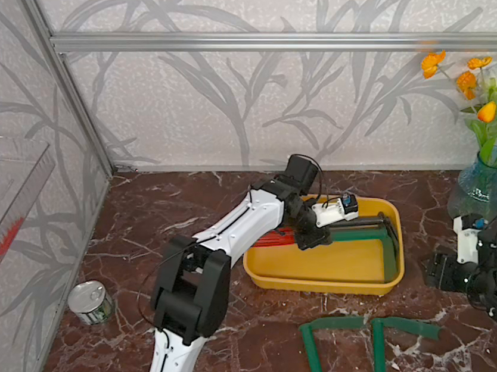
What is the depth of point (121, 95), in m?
1.088
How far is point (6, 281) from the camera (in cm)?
85.5
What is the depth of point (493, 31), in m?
0.972
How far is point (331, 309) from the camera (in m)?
0.963
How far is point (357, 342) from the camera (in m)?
0.918
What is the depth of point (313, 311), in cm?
95.8
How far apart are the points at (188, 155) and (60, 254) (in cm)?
41.5
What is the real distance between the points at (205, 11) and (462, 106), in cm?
66.1
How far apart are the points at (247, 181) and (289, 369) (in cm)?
53.6
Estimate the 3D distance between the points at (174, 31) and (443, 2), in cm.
58.0
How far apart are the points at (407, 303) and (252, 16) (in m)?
0.712
